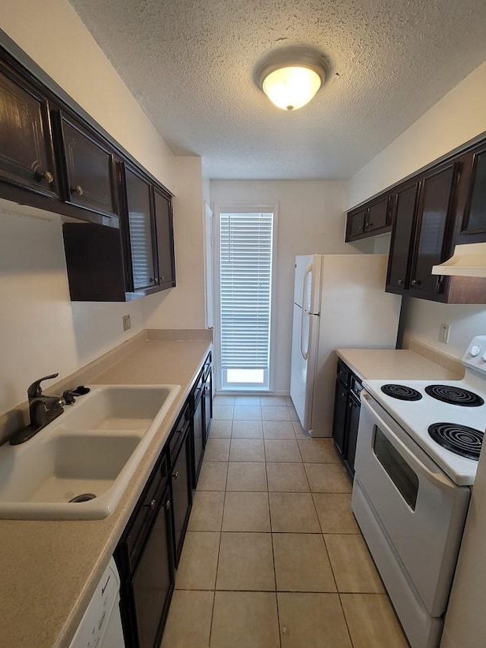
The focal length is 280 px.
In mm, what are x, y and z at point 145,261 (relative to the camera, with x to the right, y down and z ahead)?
(-638, -412, 1848)

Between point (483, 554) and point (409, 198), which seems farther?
point (409, 198)

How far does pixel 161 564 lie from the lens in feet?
3.90

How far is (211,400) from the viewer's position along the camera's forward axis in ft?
9.13

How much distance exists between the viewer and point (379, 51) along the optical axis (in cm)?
123

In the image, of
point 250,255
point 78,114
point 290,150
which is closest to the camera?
point 78,114

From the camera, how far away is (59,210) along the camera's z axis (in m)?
0.99

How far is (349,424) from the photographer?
86.1 inches

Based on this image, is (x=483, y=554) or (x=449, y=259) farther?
(x=449, y=259)

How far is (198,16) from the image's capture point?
108cm

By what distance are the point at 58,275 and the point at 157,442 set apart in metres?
1.01

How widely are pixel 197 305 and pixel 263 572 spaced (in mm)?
1987

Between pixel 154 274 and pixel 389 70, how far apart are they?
172cm

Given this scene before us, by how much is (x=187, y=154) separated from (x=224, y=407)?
2590mm

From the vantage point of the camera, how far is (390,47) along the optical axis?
1.21 m

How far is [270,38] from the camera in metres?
1.17

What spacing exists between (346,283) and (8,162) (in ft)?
7.28

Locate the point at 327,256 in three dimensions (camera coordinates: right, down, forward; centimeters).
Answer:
(70, -56, 236)

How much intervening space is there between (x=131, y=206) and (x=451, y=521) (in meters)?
2.04

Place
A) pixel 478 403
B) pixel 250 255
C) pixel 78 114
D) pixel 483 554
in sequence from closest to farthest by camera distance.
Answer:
pixel 483 554 → pixel 78 114 → pixel 478 403 → pixel 250 255

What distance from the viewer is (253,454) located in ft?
8.17

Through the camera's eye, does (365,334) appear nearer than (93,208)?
No

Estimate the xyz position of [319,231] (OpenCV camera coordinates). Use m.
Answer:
(0.86, -1.05, 3.19)
